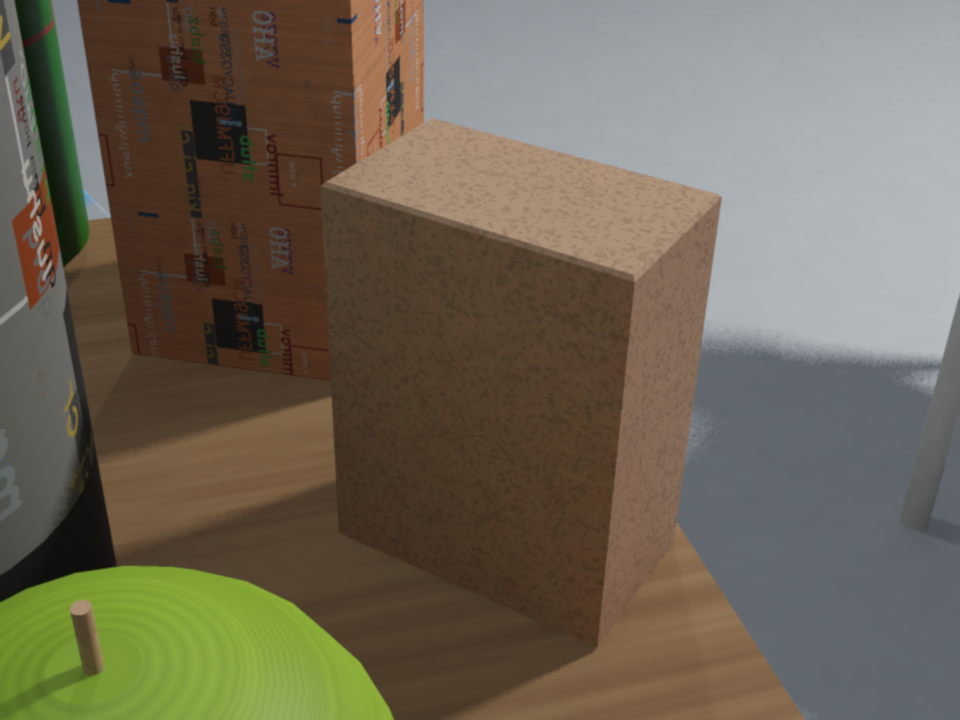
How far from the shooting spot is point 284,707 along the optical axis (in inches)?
6.25

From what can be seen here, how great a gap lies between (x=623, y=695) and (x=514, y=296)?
0.083 m

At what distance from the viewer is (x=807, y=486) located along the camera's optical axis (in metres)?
1.324

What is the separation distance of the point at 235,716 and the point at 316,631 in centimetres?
2.5

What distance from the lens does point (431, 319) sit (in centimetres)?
24.0

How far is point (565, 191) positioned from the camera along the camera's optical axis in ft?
0.780

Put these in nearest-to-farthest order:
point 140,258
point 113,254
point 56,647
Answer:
point 56,647
point 140,258
point 113,254

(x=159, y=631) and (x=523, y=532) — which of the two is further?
(x=523, y=532)

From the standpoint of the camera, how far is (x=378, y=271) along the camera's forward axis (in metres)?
0.242

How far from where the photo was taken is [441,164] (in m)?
0.246

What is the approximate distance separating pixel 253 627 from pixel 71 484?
7.7 cm

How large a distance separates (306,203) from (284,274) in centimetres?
2.2

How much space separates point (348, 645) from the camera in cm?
26.0

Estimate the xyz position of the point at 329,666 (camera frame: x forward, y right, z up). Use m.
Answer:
(0.171, -0.020, -0.041)

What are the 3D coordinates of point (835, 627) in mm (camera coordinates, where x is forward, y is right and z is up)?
(1157, 322, -242)

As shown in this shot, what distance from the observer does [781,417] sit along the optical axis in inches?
56.09

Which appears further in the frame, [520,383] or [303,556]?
[303,556]

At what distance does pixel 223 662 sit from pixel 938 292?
1.635 metres

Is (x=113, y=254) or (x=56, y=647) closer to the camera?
(x=56, y=647)

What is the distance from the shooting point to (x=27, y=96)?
205 mm

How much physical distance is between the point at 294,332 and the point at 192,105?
0.064 meters

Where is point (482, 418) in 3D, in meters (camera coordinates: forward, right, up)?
(0.246, 0.000, -0.011)

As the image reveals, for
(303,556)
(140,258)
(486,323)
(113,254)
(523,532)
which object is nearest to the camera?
(486,323)
